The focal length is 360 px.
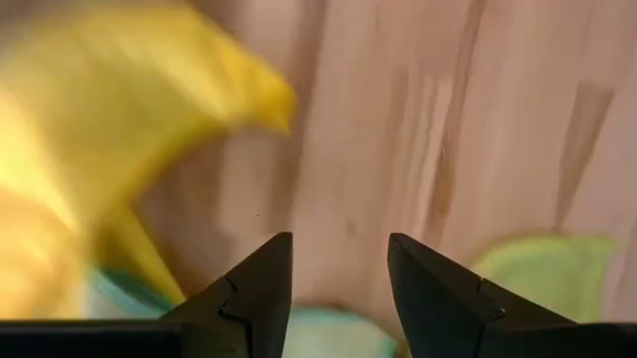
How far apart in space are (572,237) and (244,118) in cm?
25.4

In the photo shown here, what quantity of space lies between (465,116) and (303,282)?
150 mm

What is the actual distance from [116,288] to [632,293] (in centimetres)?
37.3

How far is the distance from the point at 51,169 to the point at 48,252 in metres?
0.043

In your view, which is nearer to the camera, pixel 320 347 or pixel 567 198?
pixel 320 347

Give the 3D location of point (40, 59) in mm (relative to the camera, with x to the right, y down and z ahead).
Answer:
(-122, -52, 154)

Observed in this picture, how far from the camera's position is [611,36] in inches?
9.73

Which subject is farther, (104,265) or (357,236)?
(357,236)

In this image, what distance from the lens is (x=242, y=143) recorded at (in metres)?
0.206

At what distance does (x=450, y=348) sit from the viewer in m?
0.069

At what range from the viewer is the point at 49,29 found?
15.7cm

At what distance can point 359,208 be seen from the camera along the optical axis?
227 mm

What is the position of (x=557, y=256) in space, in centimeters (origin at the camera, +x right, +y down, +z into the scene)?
(17.8, 5.8, 26.3)

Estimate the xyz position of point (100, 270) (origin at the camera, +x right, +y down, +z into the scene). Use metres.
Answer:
(-0.112, 0.047, 0.178)

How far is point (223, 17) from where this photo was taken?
0.195 metres

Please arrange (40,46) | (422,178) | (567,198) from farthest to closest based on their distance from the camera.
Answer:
(567,198), (422,178), (40,46)

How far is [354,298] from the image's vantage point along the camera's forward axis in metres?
0.235

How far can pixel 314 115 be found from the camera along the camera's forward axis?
213 millimetres

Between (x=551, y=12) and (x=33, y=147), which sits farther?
(x=551, y=12)

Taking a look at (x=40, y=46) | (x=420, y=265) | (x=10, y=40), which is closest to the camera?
(x=420, y=265)

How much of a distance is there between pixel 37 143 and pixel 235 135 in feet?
0.303

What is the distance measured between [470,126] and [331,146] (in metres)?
0.095

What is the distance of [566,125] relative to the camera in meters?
0.250
